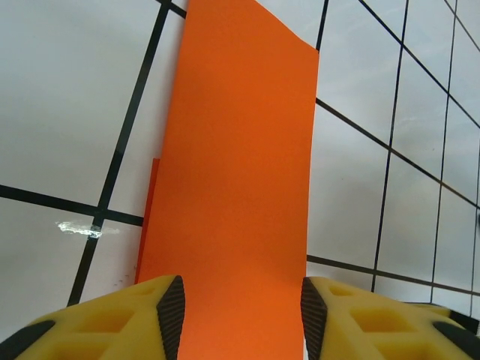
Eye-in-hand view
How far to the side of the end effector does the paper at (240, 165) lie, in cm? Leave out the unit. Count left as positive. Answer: 0.1
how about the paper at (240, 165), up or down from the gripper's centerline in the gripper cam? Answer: up
